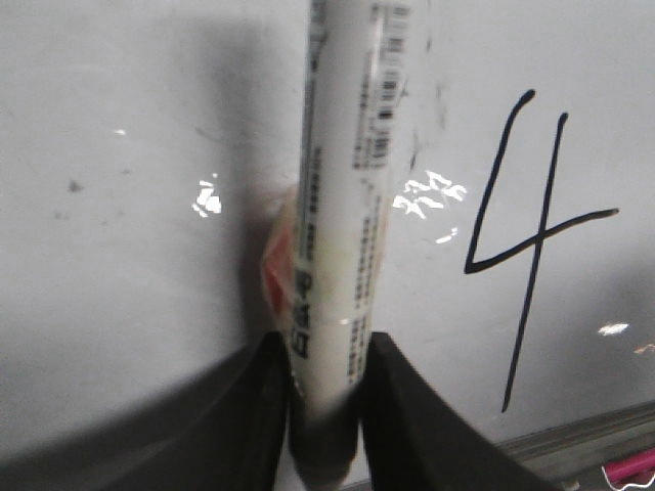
Prompt: Which horizontal and vertical shift centers the end effector on the marker at (355, 77) (inches)?
Response: right 0.2, up 2.6

